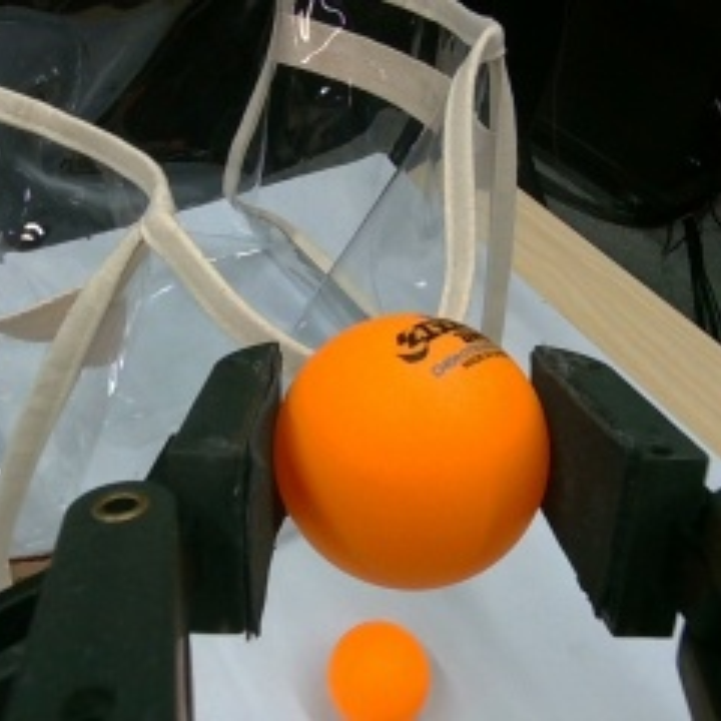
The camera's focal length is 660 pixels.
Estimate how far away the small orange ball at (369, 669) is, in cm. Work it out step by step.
True size ≈ 3.9 cm
Edges: (328, 669), (431, 669)
Size in the image = 431 - 328 = 103 px
Distance from the camera = focal length × true size / size in the image = 660 × 3.9 / 103 = 25.0 cm
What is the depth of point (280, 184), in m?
0.508
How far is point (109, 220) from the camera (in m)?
0.432
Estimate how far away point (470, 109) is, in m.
0.204
